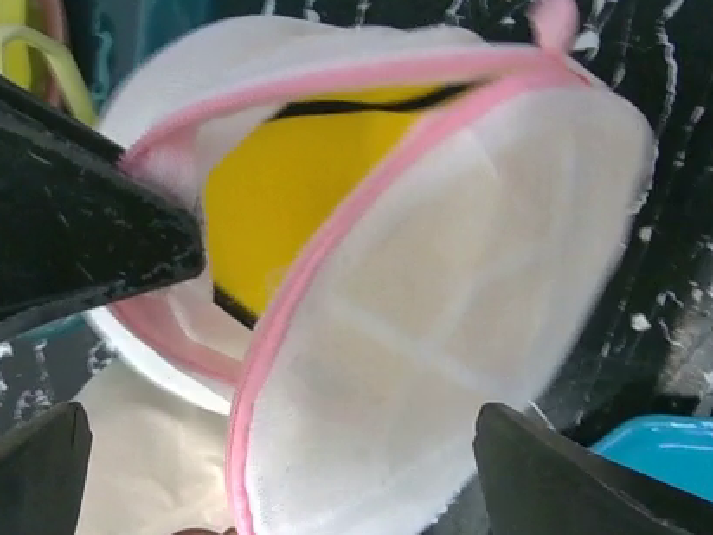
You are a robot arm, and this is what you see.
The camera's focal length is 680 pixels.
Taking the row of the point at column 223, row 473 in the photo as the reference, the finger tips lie above it.
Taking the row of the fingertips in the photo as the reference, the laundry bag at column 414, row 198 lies above it.
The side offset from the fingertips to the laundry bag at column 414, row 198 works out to 29 mm to the right.
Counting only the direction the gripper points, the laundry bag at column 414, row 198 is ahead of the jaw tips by 30 mm.
